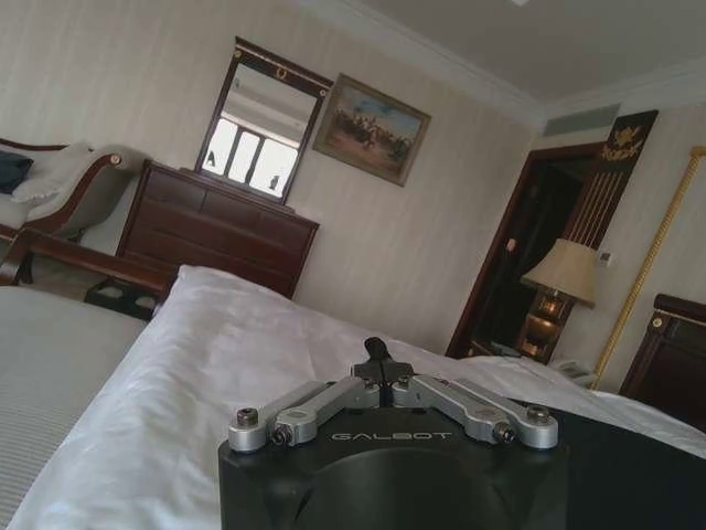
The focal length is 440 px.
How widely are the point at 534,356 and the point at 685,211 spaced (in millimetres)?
1107

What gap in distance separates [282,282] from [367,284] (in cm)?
90.0

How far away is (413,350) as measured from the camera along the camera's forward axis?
1606 millimetres

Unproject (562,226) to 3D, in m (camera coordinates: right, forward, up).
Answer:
(1.756, 3.679, 0.374)

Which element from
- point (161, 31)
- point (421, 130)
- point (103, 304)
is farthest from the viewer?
point (421, 130)

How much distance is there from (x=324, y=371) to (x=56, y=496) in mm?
569

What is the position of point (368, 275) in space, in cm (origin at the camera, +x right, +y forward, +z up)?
(11.6, 367.3, -3.8)

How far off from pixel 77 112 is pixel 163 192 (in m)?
0.954

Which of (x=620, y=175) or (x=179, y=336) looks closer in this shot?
(x=179, y=336)

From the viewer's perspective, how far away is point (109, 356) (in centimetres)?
105.0

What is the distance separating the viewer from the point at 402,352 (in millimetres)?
1487

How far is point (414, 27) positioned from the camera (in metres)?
3.257

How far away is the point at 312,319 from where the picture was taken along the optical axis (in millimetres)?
1384

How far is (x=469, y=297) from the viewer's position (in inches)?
153.46

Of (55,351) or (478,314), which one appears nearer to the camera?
(55,351)

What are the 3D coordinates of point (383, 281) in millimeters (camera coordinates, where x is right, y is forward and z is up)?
(239, 3710, -85)

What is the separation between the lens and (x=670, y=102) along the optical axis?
2574mm

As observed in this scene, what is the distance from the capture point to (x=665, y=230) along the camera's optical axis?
2.320 m

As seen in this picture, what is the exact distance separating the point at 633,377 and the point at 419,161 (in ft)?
7.245

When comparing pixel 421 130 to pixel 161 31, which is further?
pixel 421 130

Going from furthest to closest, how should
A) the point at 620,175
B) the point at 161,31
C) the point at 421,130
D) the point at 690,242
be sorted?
the point at 421,130 → the point at 161,31 → the point at 620,175 → the point at 690,242

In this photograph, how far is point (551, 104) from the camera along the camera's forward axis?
11.889ft

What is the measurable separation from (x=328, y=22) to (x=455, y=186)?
5.307 ft
